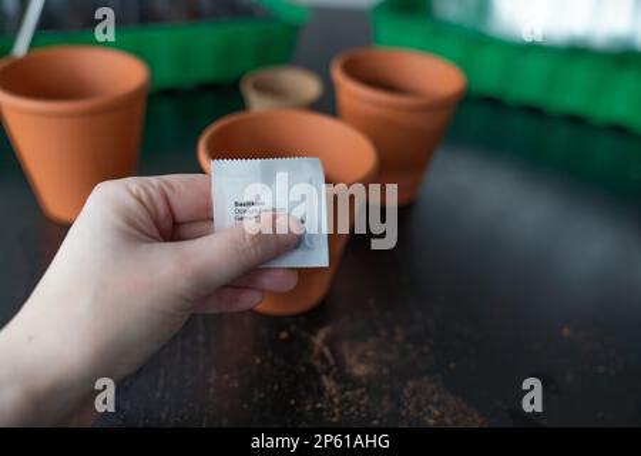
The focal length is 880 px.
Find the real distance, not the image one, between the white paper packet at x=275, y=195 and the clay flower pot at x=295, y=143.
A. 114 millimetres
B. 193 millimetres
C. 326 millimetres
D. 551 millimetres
A
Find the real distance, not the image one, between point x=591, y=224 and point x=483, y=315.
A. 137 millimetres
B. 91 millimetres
A
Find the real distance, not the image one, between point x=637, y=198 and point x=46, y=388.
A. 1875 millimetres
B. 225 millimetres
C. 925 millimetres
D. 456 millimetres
D
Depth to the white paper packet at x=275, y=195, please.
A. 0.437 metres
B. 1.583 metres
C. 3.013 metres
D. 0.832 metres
A
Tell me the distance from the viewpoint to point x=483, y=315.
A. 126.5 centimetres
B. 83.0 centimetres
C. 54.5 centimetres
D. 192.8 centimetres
C
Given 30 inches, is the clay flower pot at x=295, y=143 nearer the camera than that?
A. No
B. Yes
B
